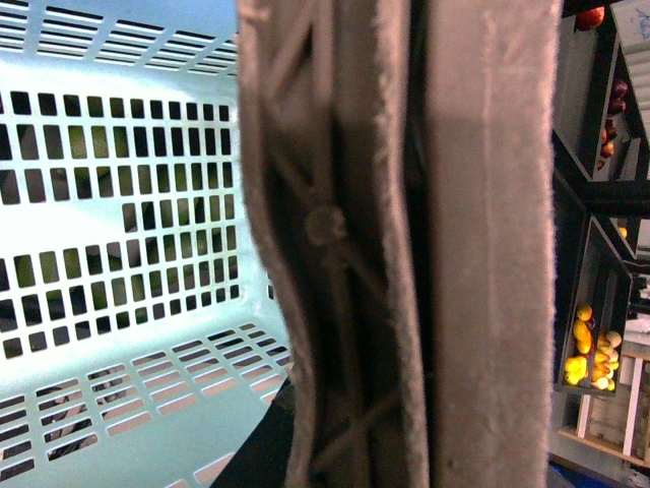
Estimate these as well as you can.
> depth of the spot at pixel (95, 24)
Give it in cm. Return JSON.
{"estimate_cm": 19.0}
> I want to know how far the spot at pixel (129, 221) is from the camera. Give it in cm. Return JSON.
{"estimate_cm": 24.4}
> Camera distance of the spot at pixel (197, 211) (cm)? Return JSON.
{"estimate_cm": 34.6}
> I need the actual distance from the spot at pixel (129, 221) to the spot at pixel (95, 24), not the on-screen one. Give it in cm. Return JSON.
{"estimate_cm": 10.5}
> Need the closer of the spot at pixel (86, 179) and the spot at pixel (220, 276) to the camera. Return JSON.
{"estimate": "spot at pixel (86, 179)"}
> 60 cm: is the spot at pixel (125, 177) farther than that from the camera? Return JSON.
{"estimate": false}
> Find the depth of the spot at pixel (133, 21). Give it in cm. Return JSON.
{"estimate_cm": 19.0}
